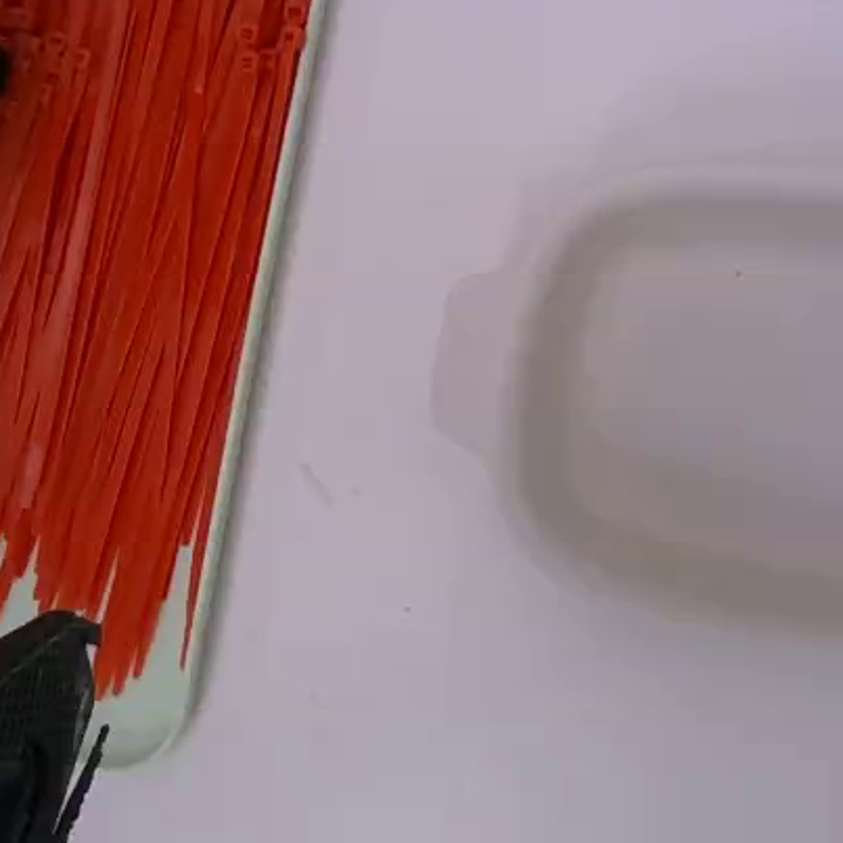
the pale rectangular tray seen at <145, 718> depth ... 13.0 in
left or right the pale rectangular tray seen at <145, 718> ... left
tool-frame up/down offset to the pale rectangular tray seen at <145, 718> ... down: 8.1 in
